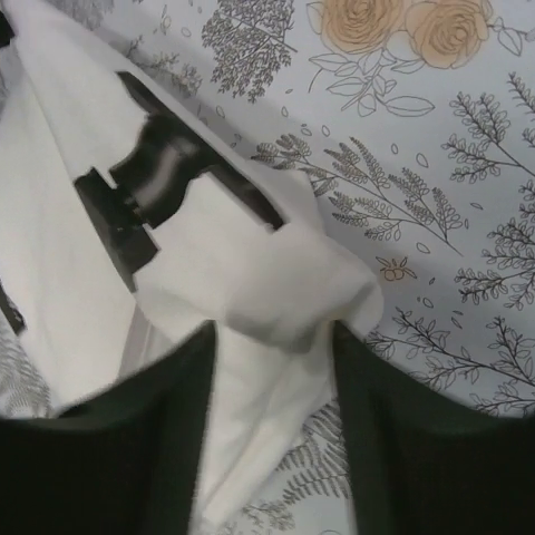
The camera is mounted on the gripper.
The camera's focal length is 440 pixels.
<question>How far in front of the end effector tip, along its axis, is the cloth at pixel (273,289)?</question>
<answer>0.026m</answer>
